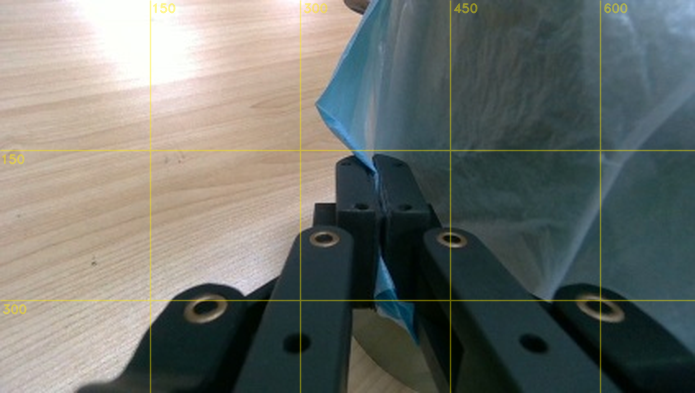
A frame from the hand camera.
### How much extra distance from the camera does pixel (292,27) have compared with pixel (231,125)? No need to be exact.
approx. 107 mm

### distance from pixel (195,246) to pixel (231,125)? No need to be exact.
approx. 106 mm

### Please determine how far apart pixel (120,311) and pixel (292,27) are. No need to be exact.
approx. 321 mm

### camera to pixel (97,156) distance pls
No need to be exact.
approx. 227 mm

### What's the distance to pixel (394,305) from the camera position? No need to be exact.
approx. 90 mm

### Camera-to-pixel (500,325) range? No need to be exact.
approx. 54 mm

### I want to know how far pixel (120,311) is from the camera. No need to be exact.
approx. 181 mm

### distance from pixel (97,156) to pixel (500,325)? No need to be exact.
approx. 257 mm

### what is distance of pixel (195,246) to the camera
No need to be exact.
approx. 213 mm

